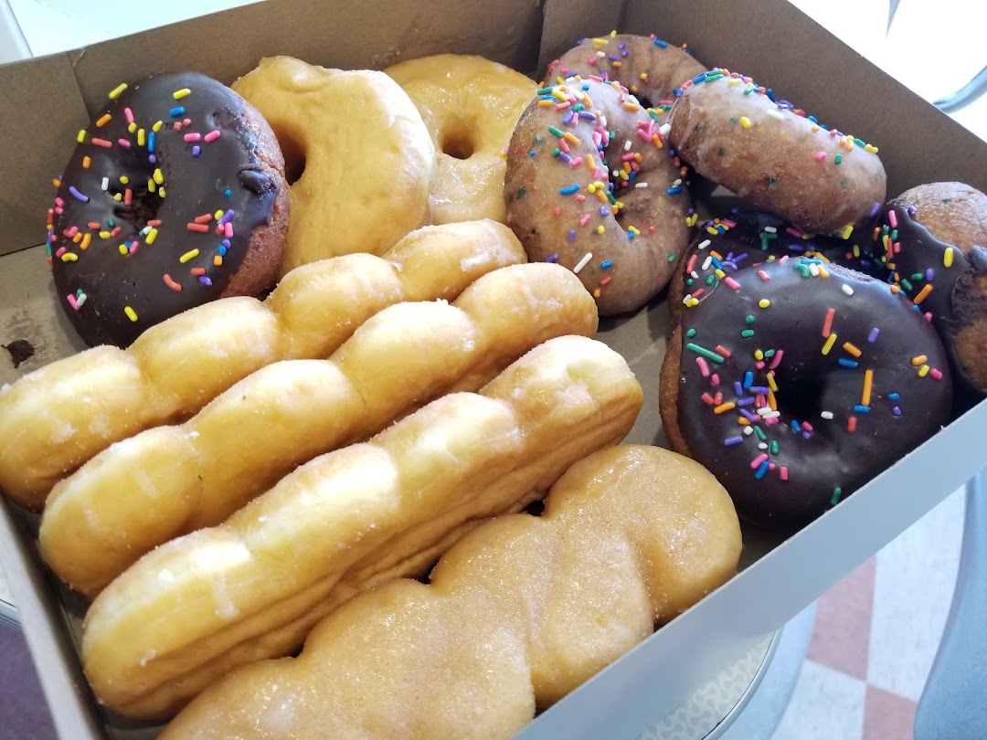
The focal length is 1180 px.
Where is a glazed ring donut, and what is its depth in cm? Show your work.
Pixel: (801, 385)
Edges: (663, 421), (945, 350)
Span in pixels = √((945 − 663)² + (421 − 350)²) = 291 px
Physical span ≈ 8.5 cm
Distance from the camera = focal length × physical span ÷ span in pixels = 1180 × 8.5 ÷ 291 = 34.5 cm
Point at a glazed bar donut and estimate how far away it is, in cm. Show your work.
Pixel: (350, 526)
Edges: (90, 676), (627, 368)
Span in pixels = √((627 − 90)² + (676 − 368)²) = 619 px
Physical span ≈ 15.5 cm
Distance from the camera = focal length × physical span ÷ span in pixels = 1180 × 15.5 ÷ 619 = 29.5 cm
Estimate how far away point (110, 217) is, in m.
0.360
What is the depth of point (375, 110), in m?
0.370
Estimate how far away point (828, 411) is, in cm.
35.0
